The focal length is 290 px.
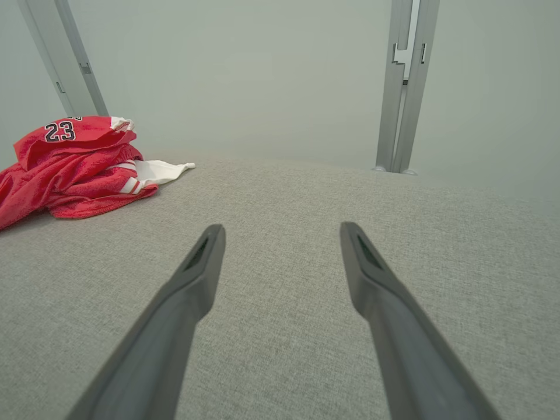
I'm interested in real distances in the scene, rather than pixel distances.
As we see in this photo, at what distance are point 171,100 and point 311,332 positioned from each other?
88.0cm

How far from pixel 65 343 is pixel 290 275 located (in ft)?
0.608

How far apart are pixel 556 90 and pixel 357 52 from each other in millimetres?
361

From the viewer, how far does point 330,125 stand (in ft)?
2.336

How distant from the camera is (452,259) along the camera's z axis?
248 mm

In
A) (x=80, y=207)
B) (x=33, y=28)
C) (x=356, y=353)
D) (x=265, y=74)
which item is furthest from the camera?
(x=33, y=28)

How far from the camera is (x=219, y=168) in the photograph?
455 mm

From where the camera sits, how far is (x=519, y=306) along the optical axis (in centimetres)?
20.6

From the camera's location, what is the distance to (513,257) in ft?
0.809

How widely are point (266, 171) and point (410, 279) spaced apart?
0.851 feet

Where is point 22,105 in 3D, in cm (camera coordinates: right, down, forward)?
(-79.8, -32.5, 84.3)

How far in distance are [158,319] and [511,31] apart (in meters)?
0.682

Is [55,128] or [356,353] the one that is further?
[55,128]

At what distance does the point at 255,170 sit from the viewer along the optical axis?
438mm

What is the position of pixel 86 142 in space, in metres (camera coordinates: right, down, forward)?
(-0.253, -0.088, 0.364)

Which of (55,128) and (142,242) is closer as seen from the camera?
(142,242)

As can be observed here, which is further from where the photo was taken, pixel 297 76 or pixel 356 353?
pixel 297 76

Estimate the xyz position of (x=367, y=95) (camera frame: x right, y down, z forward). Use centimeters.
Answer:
(19.2, -25.1, 64.2)

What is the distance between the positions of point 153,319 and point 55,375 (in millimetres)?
209

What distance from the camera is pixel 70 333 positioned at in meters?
0.222

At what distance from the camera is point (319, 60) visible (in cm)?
64.4

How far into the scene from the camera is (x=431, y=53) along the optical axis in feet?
1.812

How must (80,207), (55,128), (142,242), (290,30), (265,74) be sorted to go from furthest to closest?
(265,74), (290,30), (55,128), (80,207), (142,242)
